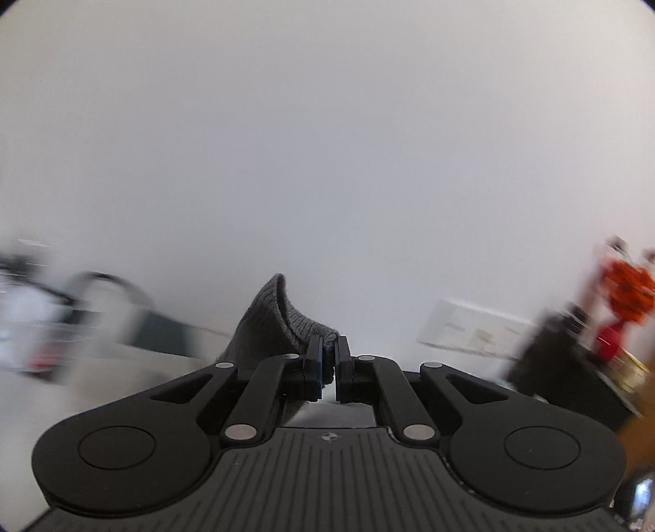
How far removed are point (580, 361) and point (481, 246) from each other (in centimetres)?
46.7

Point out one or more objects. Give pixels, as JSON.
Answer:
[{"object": "sweater", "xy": [270, 323]}]

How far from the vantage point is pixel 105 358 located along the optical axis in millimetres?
302

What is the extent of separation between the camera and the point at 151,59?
271 millimetres

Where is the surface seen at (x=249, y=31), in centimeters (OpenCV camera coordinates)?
(-9.8, -29.6, 28.3)

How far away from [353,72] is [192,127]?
21.4 cm

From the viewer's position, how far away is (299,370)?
103 millimetres

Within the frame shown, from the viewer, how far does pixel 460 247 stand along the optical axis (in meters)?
0.46

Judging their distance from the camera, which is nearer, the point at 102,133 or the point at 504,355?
the point at 102,133

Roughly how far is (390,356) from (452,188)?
1.000 ft

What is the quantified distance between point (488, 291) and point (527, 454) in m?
0.53

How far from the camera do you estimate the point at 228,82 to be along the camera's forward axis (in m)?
0.31

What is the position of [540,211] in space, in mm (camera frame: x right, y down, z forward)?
(395, -109, 462)

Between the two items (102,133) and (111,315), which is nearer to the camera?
(102,133)

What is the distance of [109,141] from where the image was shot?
0.30m

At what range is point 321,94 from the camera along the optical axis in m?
0.33

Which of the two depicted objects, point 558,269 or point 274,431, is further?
point 558,269

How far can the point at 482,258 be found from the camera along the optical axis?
0.47 metres
